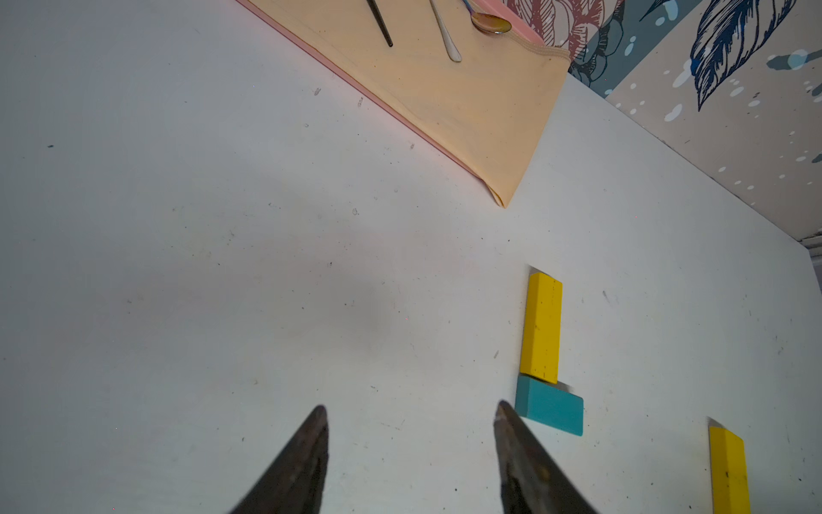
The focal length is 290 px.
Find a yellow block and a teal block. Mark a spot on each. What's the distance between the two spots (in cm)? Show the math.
Yellow block: pixel (543, 307), depth ≈ 26.9 cm
Teal block: pixel (543, 404), depth ≈ 23.8 cm
Offset across the image ≈ 7.0 cm
Depth offset = 26.9 − 23.8 = 3.1 cm
Straight-line distance = √(offset across the image² + depth offset²) = √(7.0² + 3.1²) = 7.7 cm
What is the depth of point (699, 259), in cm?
41.8
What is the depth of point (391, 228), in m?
0.252
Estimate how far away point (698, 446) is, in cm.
30.8
